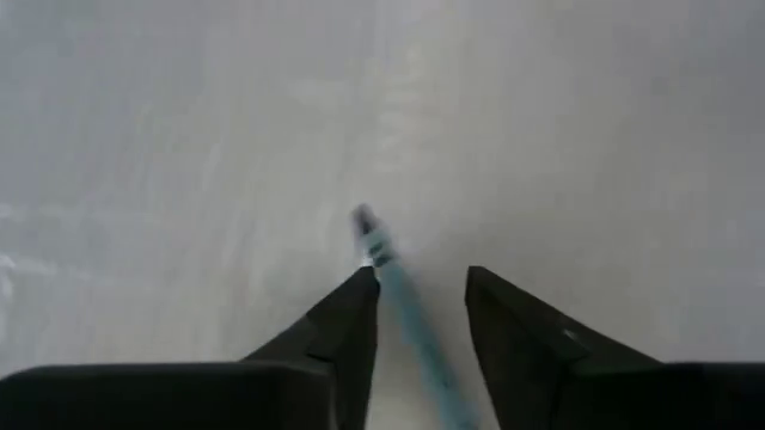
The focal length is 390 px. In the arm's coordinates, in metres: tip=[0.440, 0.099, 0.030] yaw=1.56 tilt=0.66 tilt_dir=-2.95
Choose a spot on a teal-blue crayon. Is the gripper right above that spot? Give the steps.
Teal-blue crayon: at (398, 302)
Where the gripper would land: (424, 289)
Gap right in the image ≈ -0.008 m
Gap up in the image ≈ -0.004 m
Image right, in the arm's axes = (cos(yaw), sin(yaw)) = (cos(1.56), sin(1.56)) = (0.011, 1.000)
Image up, in the arm's axes = (-sin(yaw), cos(yaw)) = (-1.000, 0.011)
Move = gap right × image right + gap up × image up = -0.008 × (0.011, 1.000) + (-0.004) × (-1.000, 0.011) = (0.004, -0.008) m
New position = tip + move = (0.440, 0.099) + (0.004, -0.008) = (0.444, 0.091) m
Distance to move = √(0.004² + (-0.008)²) = 0.009 m
Lined up (within 0.02 m)? 0.009 < 0.02, so yes
